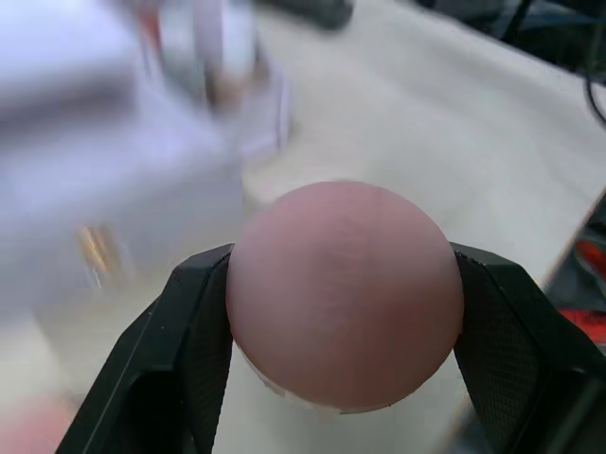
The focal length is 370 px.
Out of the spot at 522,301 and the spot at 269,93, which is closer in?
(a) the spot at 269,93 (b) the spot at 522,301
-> (b) the spot at 522,301
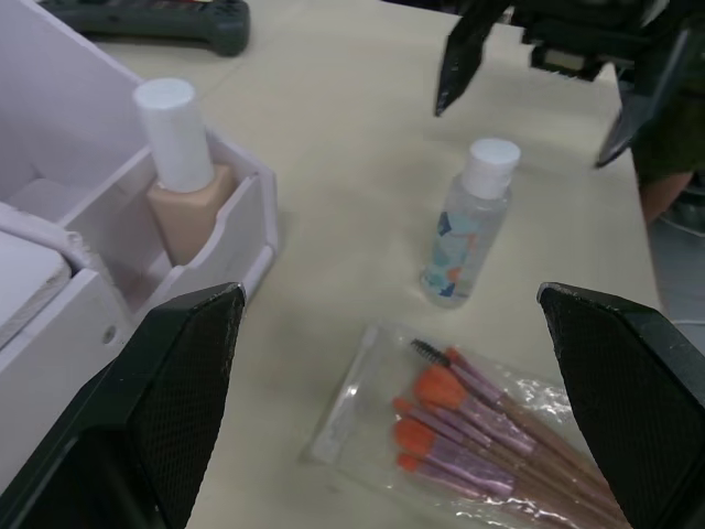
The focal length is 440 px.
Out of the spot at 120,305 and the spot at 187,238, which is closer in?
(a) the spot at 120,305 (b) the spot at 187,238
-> (a) the spot at 120,305
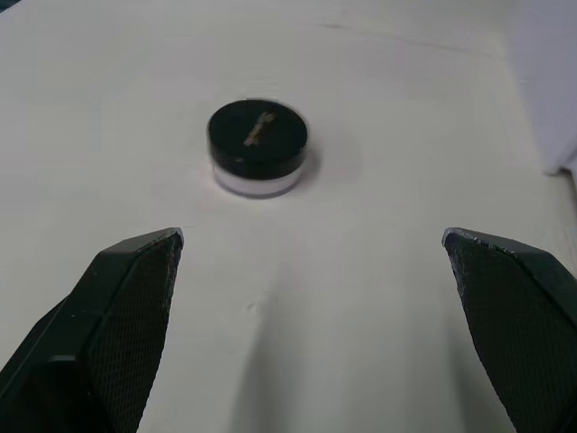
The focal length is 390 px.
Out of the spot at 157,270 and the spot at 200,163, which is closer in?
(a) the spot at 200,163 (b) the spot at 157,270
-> (b) the spot at 157,270
